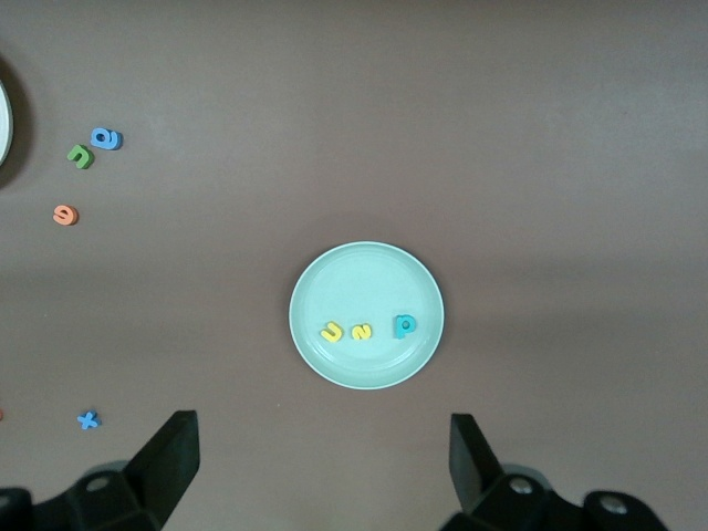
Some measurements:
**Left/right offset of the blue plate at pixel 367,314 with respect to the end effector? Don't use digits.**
Right by three centimetres

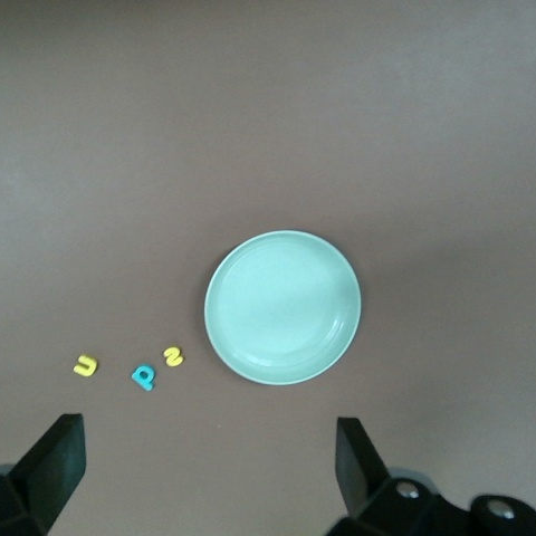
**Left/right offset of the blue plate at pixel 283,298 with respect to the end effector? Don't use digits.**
Right by seven centimetres

